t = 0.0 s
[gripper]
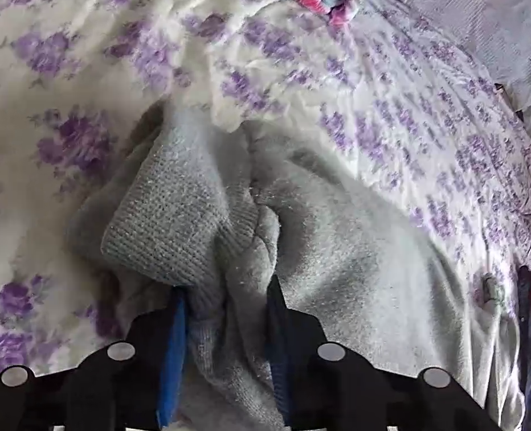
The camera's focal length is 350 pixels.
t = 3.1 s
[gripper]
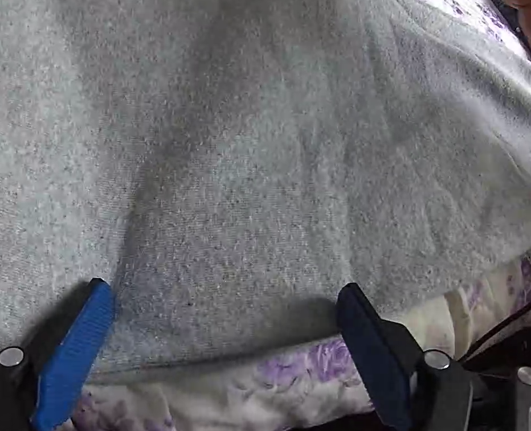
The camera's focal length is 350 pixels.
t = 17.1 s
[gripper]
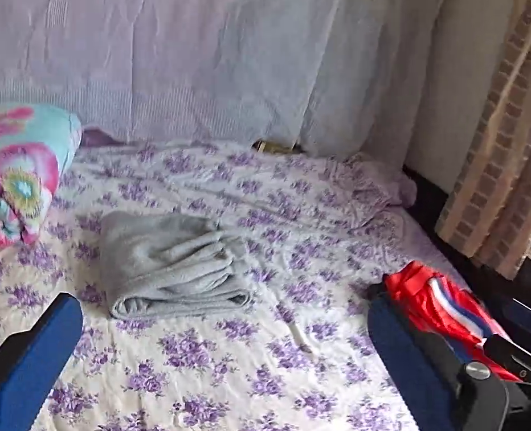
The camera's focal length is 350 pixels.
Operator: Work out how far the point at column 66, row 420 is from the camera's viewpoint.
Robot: about 296 mm
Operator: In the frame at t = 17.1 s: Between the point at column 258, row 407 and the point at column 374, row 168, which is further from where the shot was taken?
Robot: the point at column 374, row 168
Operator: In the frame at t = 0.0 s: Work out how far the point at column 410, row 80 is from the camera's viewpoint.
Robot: about 622 mm
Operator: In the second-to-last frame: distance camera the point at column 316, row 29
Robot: about 160 mm
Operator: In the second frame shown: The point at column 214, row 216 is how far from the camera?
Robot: about 123 mm
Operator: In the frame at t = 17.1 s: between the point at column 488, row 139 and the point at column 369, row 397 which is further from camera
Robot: the point at column 488, row 139
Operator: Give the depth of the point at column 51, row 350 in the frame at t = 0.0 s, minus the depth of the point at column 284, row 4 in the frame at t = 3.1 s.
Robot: -35 mm
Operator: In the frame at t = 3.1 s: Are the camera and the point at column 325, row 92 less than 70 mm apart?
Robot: no
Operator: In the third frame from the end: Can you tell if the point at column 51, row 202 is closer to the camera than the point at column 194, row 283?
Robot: no
